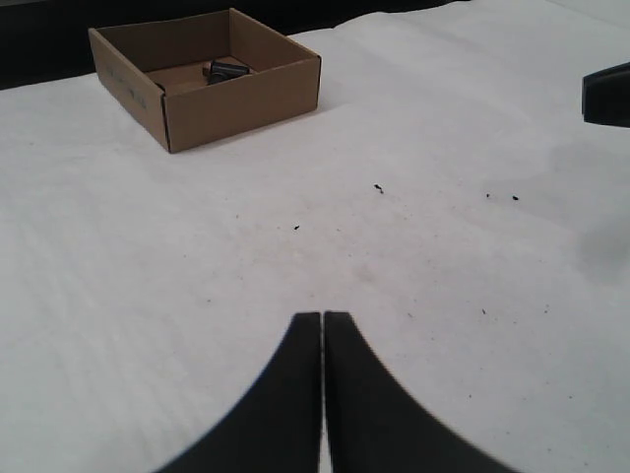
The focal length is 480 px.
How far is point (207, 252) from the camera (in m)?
0.299
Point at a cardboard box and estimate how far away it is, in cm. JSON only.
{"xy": [200, 112], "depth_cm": 37.5}
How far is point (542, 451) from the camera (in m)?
0.218
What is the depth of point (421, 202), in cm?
35.5
